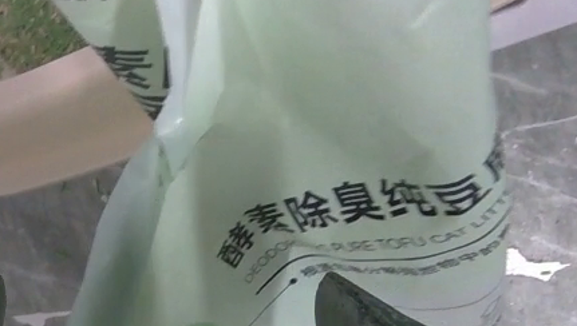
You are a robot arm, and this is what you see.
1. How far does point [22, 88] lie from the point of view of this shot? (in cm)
about 20.2 centimeters
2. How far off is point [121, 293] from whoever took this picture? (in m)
about 0.114 meters
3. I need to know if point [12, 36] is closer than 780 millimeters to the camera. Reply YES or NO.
YES
